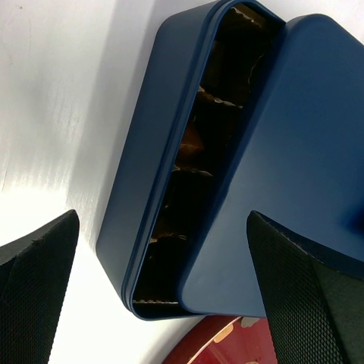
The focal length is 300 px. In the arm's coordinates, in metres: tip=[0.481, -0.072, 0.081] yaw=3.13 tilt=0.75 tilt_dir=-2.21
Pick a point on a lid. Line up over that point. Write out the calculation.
Lid: at (313, 167)
Where the gripper would land: (157, 216)
Error right in the picture: about 0.093 m
Error up in the picture: about 0.020 m
Picture right, in the arm's axes = (cos(yaw), sin(yaw)) = (cos(3.13), sin(3.13)) = (-1.000, 0.012)
Picture up, in the arm's axes = (-sin(yaw), cos(yaw)) = (-0.012, -1.000)
Move = error right * picture right + error up * picture up = 0.093 * (-1.000, 0.012) + 0.020 * (-0.012, -1.000) = (-0.093, -0.019) m
Target = tip + move = (0.481, -0.072) + (-0.093, -0.019) = (0.388, -0.091) m
Distance to move = sqrt((-0.093)^2 + (-0.019)^2) = 0.095 m
Lined up already (within 0.02 m)? 0.095 >= 0.02, so no
